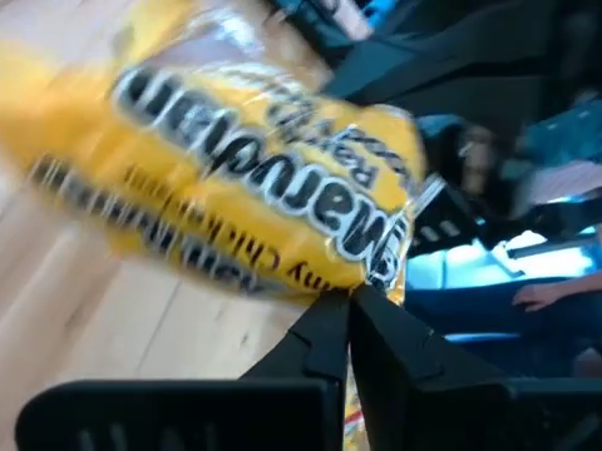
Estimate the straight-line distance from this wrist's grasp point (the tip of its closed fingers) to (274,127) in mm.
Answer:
51

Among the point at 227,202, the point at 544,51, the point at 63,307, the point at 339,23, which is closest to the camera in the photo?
the point at 227,202

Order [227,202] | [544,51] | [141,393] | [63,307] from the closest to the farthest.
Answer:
1. [141,393]
2. [227,202]
3. [544,51]
4. [63,307]

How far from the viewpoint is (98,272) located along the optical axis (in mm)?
284

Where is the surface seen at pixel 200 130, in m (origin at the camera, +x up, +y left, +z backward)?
(0.024, 0.026, -0.104)

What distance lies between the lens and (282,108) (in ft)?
0.376

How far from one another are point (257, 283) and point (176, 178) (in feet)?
0.108

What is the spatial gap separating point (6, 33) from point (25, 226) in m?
0.139

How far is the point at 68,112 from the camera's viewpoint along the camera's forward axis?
0.101m

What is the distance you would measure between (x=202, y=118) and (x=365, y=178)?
0.046 m

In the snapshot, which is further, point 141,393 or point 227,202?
point 227,202

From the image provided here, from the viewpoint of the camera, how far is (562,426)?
3.5 centimetres

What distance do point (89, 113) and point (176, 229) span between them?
0.036 meters

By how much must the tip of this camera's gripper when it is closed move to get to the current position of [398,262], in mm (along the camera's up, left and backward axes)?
(10, -14, -1)

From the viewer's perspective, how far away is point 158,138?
0.334 feet

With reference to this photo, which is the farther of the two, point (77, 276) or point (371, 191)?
point (77, 276)

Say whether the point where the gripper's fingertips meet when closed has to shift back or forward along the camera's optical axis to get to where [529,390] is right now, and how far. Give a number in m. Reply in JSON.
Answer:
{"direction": "back", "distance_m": 0.075}

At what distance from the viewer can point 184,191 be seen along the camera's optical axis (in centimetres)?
10.0

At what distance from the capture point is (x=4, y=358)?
23.3 centimetres

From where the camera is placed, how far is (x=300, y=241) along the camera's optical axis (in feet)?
0.328

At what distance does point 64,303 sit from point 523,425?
0.288 m

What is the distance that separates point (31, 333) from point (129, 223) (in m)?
0.196

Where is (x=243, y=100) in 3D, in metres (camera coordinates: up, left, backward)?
(0.034, 0.015, -0.110)

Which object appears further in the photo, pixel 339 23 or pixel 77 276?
pixel 339 23

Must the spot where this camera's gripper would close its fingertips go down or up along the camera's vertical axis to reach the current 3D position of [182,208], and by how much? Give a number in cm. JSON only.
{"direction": "up", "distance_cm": 2.4}

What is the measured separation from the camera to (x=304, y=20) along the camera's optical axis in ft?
1.773

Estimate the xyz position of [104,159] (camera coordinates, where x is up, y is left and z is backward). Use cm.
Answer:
(1.6, 4.9, -10.2)
